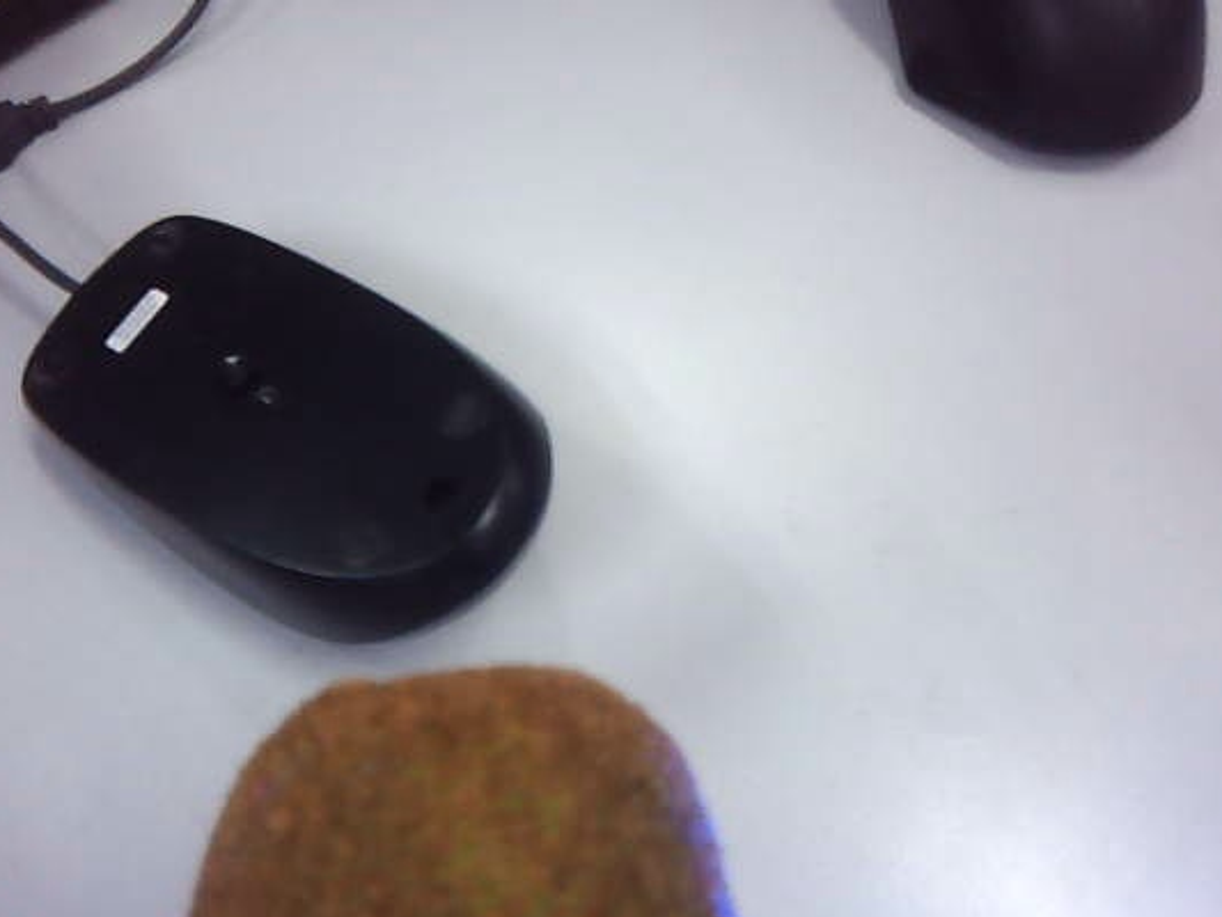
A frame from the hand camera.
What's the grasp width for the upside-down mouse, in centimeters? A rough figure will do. 5
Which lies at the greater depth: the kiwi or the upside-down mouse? upside-down mouse
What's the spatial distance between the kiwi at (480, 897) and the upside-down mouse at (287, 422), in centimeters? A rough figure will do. 12
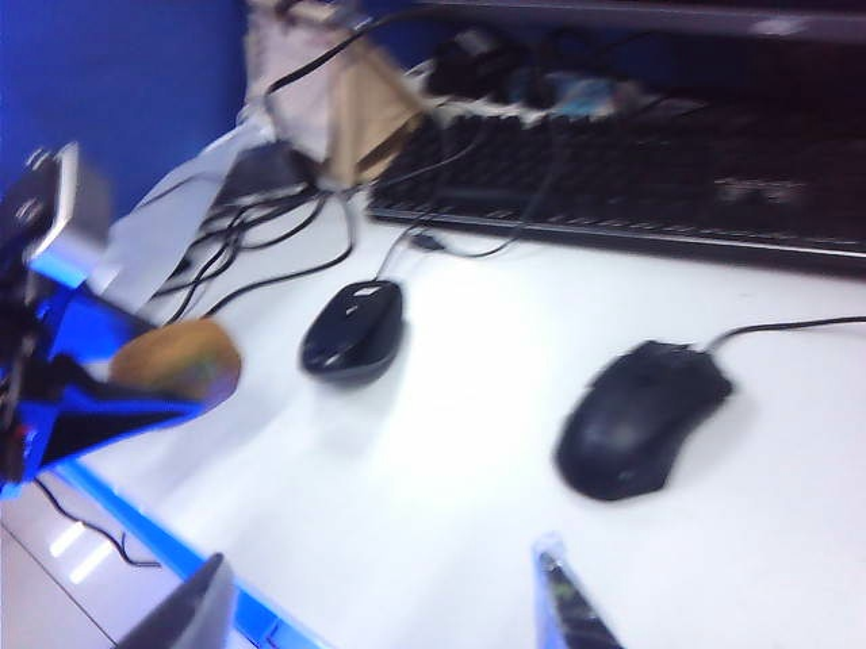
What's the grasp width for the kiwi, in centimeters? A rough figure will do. 4
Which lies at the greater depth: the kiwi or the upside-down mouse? upside-down mouse
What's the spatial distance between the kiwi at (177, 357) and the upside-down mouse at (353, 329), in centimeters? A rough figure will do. 12
